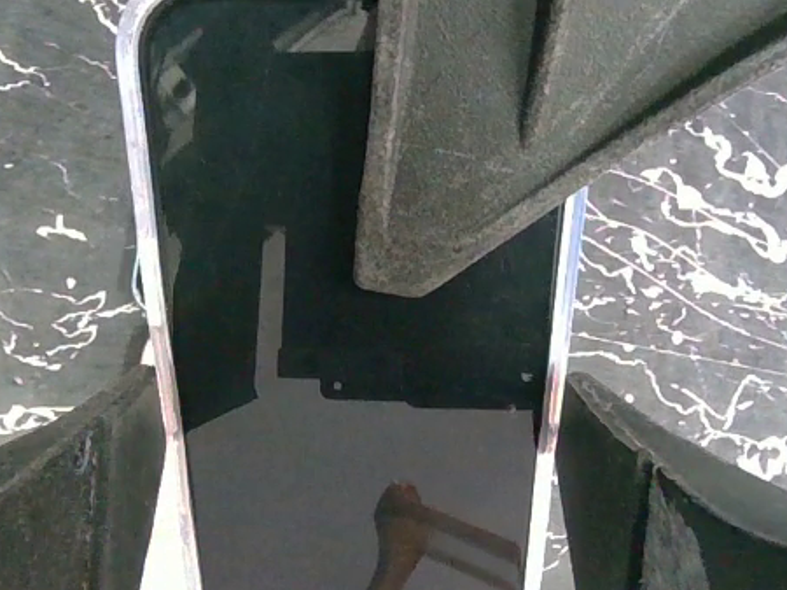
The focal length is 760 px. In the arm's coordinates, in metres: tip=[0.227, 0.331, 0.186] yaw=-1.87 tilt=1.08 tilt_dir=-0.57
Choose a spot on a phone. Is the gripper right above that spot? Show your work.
Phone: pixel (364, 436)
Where the gripper would land: (365, 384)
Error right in the picture: about -0.003 m
Error up in the picture: about -0.009 m
Picture right, in the arm's axes = (cos(yaw), sin(yaw)) = (cos(-1.87), sin(-1.87)) = (-0.295, -0.956)
Picture up, in the arm's axes = (-sin(yaw), cos(yaw)) = (0.956, -0.295)
Move = error right * picture right + error up * picture up = -0.003 * (-0.295, -0.956) + (-0.009) * (0.956, -0.295) = (-0.008, 0.006) m
New position = tip + move = (0.227, 0.331) + (-0.008, 0.006) = (0.219, 0.337) m
Length of the move = sqrt((-0.008)^2 + 0.006^2) = 0.010 m
Lined up (within 0.02 m)? 0.010 < 0.02, so yes
